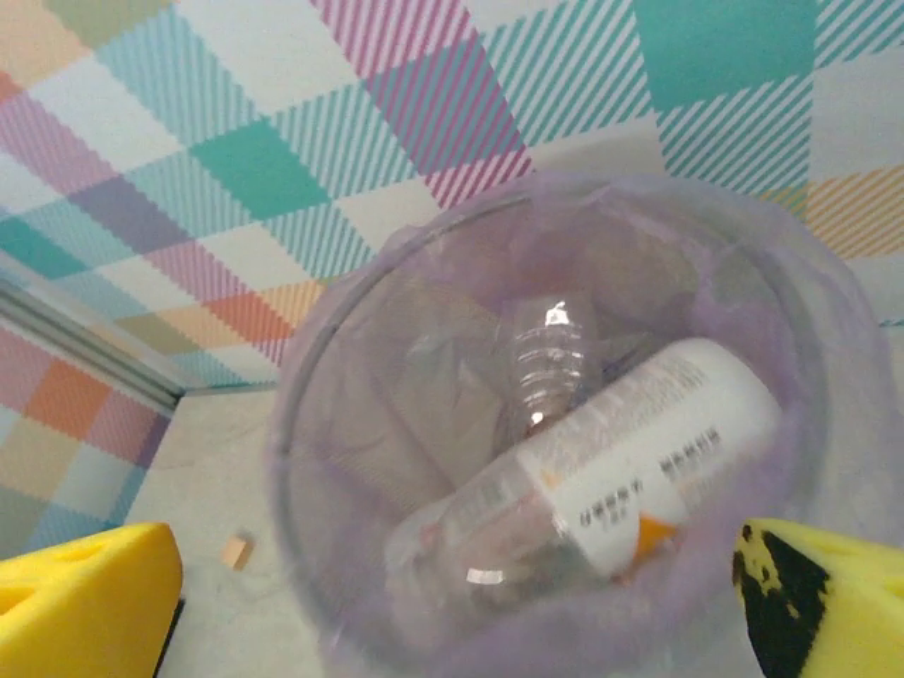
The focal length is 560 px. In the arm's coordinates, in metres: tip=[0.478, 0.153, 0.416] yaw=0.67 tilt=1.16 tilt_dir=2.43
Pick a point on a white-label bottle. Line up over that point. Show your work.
White-label bottle: pixel (636, 468)
Where the gripper would land: (607, 660)
Offset right in the image ≈ 0.023 m
Offset up in the image ≈ 0.066 m
Image right, in the arm's axes = (cos(yaw), sin(yaw)) = (cos(0.67), sin(0.67)) = (0.784, 0.621)
Image up, in the arm's axes = (-sin(yaw), cos(yaw)) = (-0.621, 0.784)
Move = offset right * image right + offset up * image up = 0.023 * (0.784, 0.621) + 0.066 * (-0.621, 0.784) = (-0.023, 0.066) m
New position = tip + move = (0.478, 0.153) + (-0.023, 0.066) = (0.455, 0.219) m
Distance to move = sqrt((-0.023)^2 + 0.066^2) = 0.070 m
Lined up before moving (within 0.02 m)? 0.070 >= 0.02, so no
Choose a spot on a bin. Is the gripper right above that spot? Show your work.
Bin: pixel (304, 367)
Where the gripper would land: (607, 660)
Offset right in the image ≈ -0.147 m
Offset up in the image ≈ 0.160 m
Image right, in the arm's axes = (cos(yaw), sin(yaw)) = (cos(0.67), sin(0.67)) = (0.784, 0.621)
Image up, in the arm's axes = (-sin(yaw), cos(yaw)) = (-0.621, 0.784)
Move = offset right * image right + offset up * image up = -0.147 * (0.784, 0.621) + 0.160 * (-0.621, 0.784) = (-0.215, 0.034) m
New position = tip + move = (0.478, 0.153) + (-0.215, 0.034) = (0.263, 0.187) m
Distance to move = sqrt((-0.215)^2 + 0.034^2) = 0.218 m
Lined up (within 0.02 m)? 0.218 >= 0.02, so no
